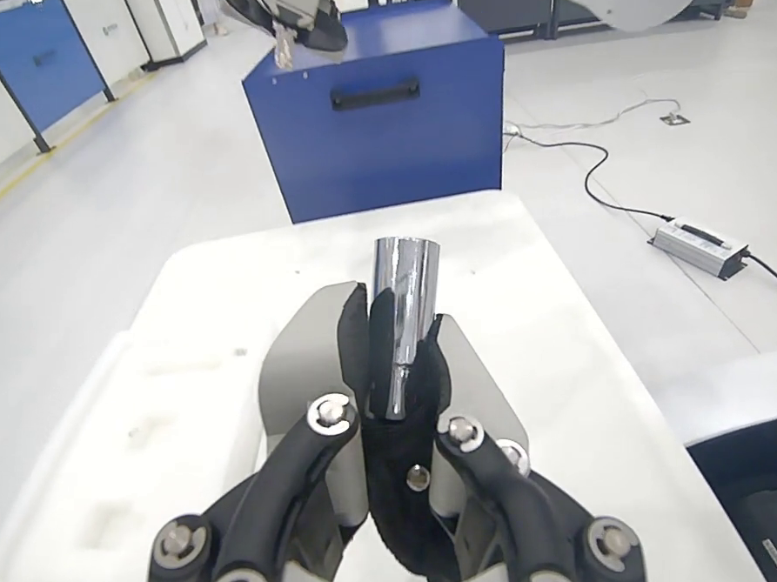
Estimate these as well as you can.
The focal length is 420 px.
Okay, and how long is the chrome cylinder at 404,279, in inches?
approximately 2.1 in
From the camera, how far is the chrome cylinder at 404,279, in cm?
approximately 12.3 cm
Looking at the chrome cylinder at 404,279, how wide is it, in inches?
approximately 0.7 in
